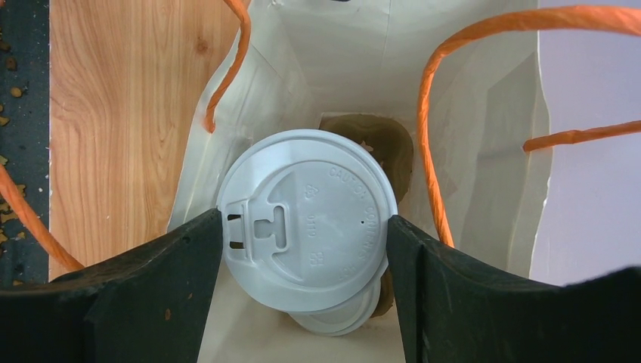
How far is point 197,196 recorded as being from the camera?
5.50 inches

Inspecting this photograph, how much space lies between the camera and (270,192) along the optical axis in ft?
0.47

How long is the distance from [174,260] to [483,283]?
0.276ft

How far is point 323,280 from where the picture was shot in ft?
0.47

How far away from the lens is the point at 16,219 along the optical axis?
24.9 cm

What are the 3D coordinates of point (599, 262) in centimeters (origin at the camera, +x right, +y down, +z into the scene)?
(46.5, 13.6, 52.8)

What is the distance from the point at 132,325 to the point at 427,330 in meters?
0.08

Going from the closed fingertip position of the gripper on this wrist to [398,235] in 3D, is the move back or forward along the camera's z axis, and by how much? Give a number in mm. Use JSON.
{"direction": "back", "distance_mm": 27}

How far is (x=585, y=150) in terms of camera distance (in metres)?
0.54

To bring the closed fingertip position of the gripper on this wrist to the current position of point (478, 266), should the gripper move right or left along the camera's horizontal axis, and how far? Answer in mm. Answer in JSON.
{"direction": "right", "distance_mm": 48}

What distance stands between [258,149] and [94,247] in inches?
8.25

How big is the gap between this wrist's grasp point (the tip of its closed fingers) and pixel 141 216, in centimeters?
20.2

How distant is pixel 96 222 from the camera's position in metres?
0.27

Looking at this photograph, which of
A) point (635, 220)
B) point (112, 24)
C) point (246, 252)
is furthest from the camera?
point (635, 220)

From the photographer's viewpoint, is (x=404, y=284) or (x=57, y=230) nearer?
(x=404, y=284)

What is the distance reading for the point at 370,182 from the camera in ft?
0.47

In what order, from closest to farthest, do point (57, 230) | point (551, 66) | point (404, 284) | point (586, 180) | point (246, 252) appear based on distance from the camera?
1. point (404, 284)
2. point (246, 252)
3. point (57, 230)
4. point (586, 180)
5. point (551, 66)

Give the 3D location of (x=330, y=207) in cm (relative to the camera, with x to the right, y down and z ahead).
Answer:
(0.6, 1.2, 14.4)

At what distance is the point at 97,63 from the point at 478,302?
1.044 feet

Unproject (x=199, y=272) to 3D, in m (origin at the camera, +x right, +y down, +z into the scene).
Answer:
(-0.043, 0.034, 0.118)

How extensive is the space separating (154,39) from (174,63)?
0.03 meters

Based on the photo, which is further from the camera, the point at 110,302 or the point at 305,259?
the point at 305,259

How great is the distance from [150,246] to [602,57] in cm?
70.7

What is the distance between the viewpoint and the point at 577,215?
0.55 meters

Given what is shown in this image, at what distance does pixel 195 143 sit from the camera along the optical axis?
0.14 meters

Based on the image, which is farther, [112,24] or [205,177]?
[112,24]

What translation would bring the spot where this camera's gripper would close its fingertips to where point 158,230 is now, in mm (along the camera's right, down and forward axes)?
(-138, 28, 143)
